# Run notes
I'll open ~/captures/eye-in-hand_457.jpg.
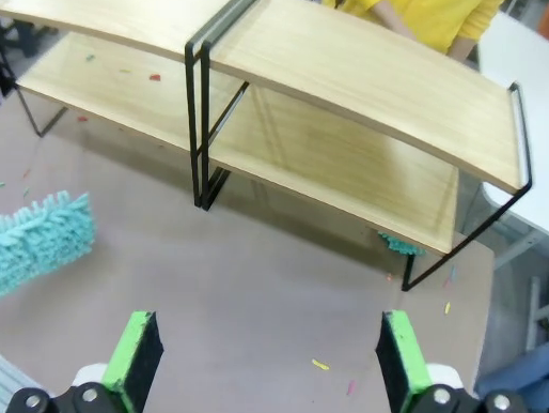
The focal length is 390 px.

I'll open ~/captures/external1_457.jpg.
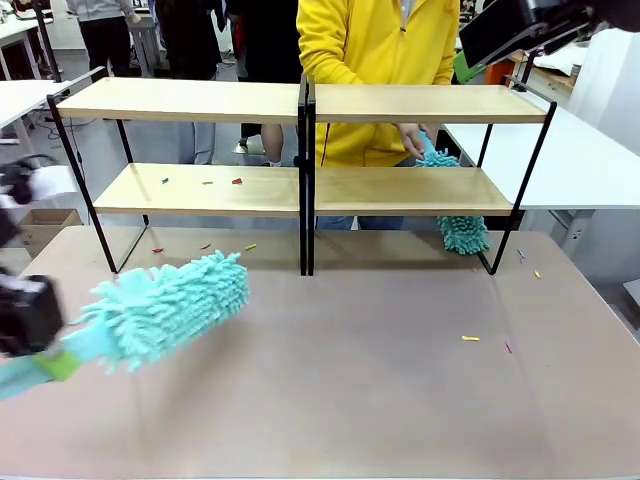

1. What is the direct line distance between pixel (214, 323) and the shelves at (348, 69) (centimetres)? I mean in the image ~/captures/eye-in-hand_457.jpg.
43.2
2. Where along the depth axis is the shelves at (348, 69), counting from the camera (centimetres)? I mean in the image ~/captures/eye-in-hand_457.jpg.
43.0
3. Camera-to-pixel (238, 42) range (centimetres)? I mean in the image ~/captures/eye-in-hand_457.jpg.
42.6
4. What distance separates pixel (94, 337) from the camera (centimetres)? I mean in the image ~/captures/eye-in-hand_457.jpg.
55.3
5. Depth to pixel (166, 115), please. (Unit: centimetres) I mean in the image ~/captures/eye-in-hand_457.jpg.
59.2
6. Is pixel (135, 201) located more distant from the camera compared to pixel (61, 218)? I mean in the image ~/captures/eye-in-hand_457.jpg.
Yes.
